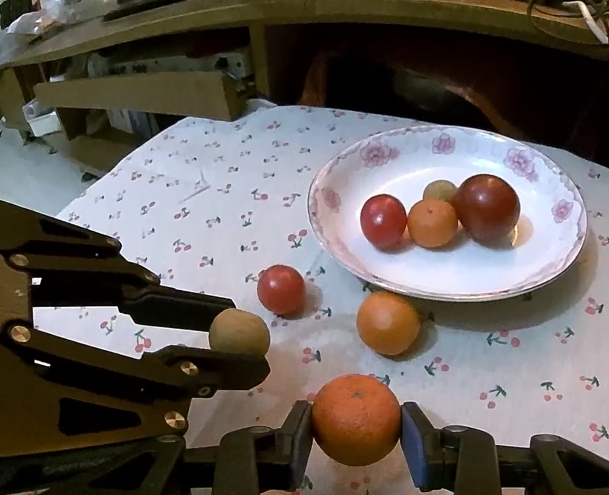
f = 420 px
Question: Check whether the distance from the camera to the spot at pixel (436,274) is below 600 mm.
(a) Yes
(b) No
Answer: (a)

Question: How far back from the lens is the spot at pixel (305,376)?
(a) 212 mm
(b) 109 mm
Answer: (a)

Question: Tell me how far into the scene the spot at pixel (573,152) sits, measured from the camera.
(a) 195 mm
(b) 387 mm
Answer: (b)

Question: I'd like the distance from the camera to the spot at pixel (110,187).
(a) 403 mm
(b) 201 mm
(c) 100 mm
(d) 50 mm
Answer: (a)

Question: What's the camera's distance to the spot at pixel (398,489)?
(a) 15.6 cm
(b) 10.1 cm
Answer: (a)

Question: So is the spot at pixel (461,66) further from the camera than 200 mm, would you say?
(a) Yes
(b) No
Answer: (a)

